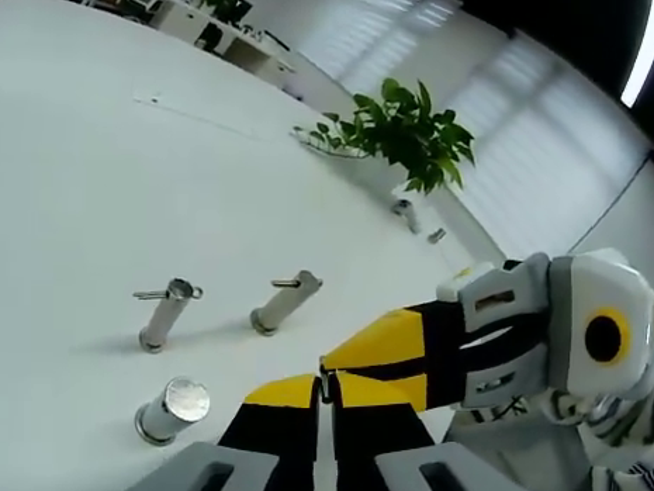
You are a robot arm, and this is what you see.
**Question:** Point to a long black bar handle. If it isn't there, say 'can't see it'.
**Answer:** can't see it

**Question:** Point to any short upright steel pins, then give the depth in inches. If it isn't there, say 'can't see it'.
**Answer:** 162,318, 5.6 inches

